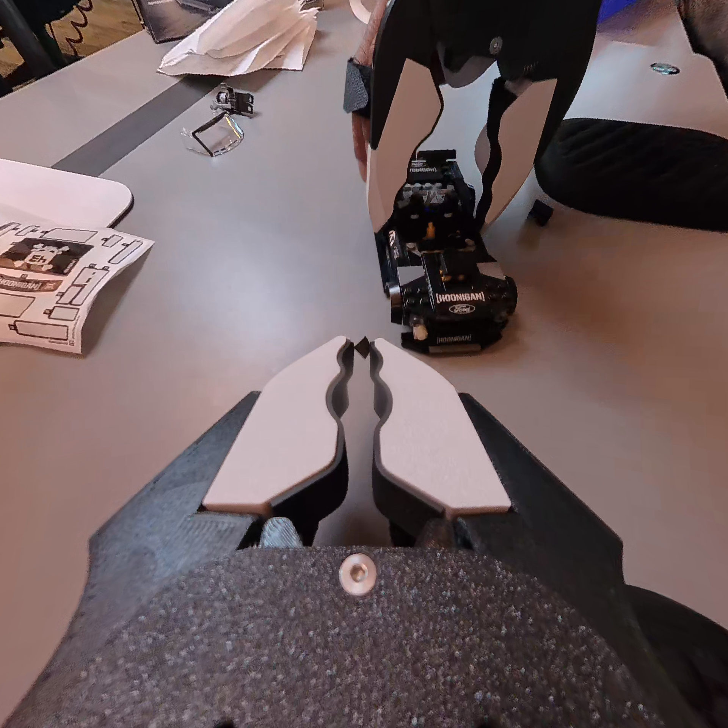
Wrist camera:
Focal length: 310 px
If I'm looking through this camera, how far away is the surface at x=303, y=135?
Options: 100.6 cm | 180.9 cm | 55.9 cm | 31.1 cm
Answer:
31.1 cm
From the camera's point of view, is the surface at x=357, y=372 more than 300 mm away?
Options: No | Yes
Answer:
No
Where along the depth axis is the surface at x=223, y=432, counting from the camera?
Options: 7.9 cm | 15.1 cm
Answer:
7.9 cm
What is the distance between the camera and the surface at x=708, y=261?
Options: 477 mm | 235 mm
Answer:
235 mm
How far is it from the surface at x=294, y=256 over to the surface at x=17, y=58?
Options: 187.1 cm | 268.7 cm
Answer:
268.7 cm
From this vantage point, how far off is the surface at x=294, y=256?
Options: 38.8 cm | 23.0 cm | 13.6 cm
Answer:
23.0 cm
